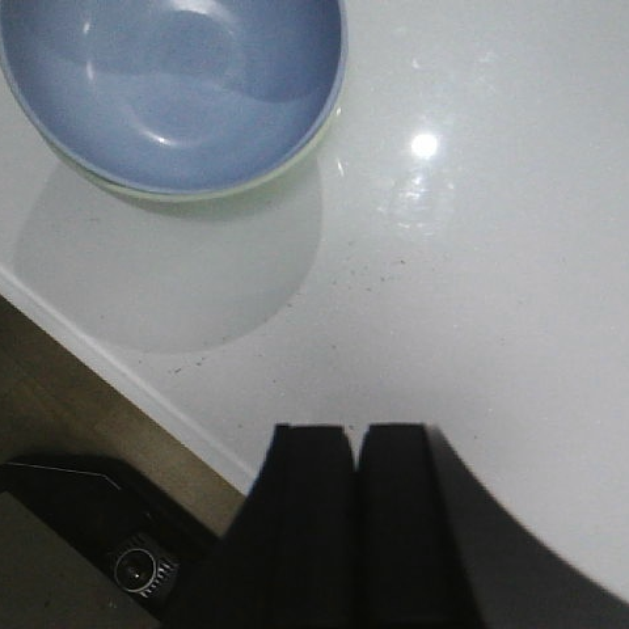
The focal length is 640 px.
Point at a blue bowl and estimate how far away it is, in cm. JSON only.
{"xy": [174, 98], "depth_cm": 33.1}
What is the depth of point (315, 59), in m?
0.30
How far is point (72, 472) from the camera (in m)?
0.91
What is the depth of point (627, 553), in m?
0.28
